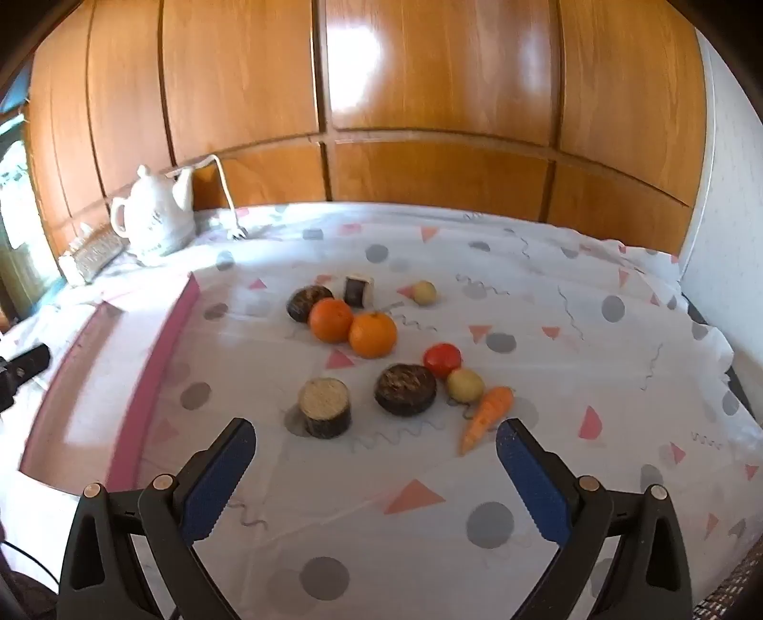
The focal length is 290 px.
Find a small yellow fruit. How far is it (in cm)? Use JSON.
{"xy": [465, 384], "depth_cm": 20.2}
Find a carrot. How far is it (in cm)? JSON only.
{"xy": [496, 401], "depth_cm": 18.9}
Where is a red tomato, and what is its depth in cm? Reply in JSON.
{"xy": [441, 358], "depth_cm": 22.0}
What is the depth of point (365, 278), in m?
0.293
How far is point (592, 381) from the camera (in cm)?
21.4
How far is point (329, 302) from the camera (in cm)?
25.2
